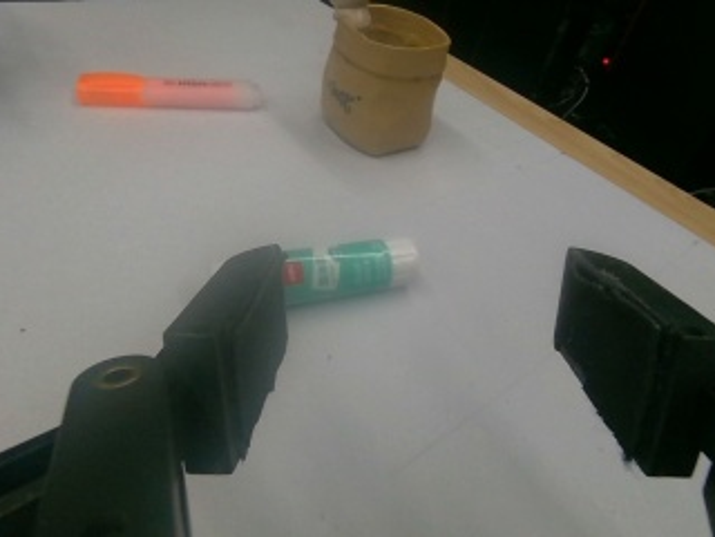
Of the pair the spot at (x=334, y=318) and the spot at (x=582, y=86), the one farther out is the spot at (x=582, y=86).
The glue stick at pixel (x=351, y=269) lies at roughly 22 cm from the camera.
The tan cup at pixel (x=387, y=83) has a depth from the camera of 31 cm.
